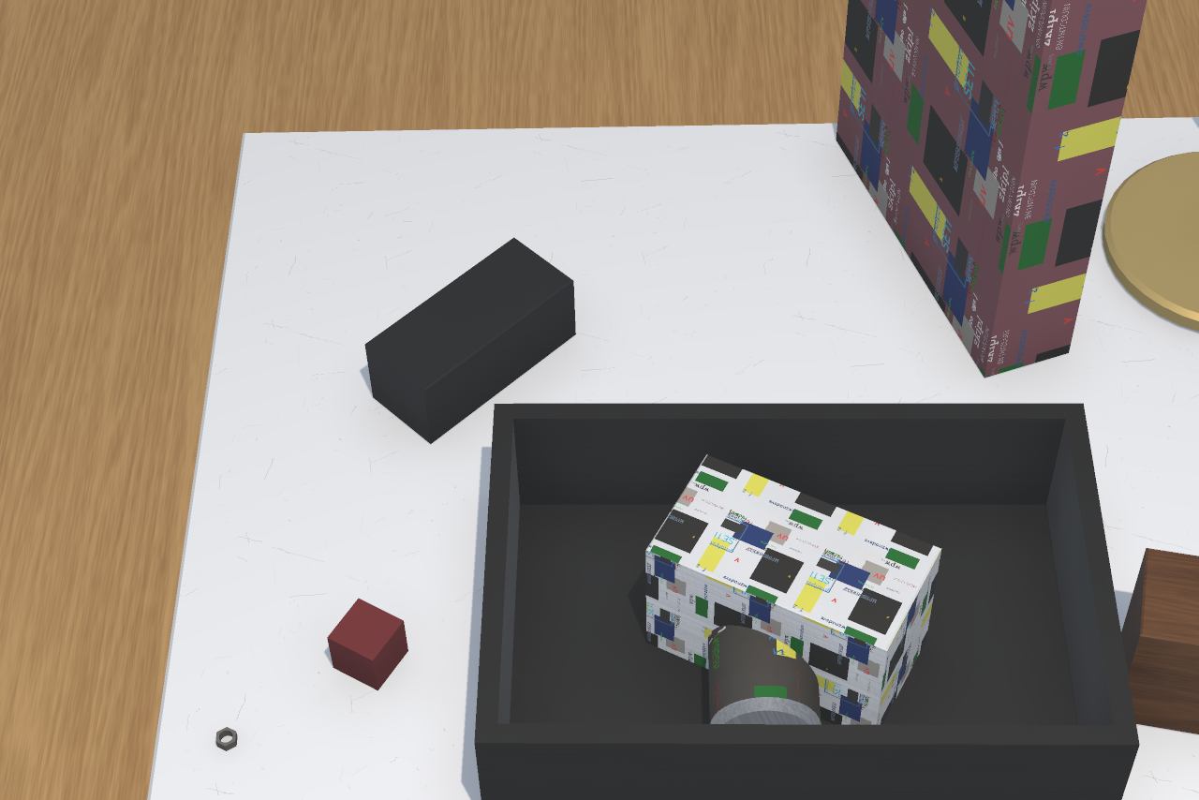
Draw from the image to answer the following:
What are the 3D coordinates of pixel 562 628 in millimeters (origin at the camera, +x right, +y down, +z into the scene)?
(-19, 116, 1122)

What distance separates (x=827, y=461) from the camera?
1.141 m

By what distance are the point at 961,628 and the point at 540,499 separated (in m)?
0.231

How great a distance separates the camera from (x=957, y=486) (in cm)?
115.6

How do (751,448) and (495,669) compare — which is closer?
(495,669)

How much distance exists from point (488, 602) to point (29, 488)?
132.2 cm

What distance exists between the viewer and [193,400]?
232.8 centimetres

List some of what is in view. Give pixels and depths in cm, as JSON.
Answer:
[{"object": "nut", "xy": [225, 733], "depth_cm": 108.7}]

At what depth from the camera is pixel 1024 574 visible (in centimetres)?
113.8

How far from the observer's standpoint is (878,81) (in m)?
1.257

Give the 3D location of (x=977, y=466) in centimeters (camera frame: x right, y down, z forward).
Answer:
(19.6, 3.5, 114.3)

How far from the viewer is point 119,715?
6.825ft

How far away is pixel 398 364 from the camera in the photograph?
118.0 centimetres

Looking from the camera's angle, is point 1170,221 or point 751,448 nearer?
point 751,448

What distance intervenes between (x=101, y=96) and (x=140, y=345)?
411 mm

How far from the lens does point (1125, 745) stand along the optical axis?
990mm

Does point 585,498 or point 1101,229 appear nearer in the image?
point 585,498

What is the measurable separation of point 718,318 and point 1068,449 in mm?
239
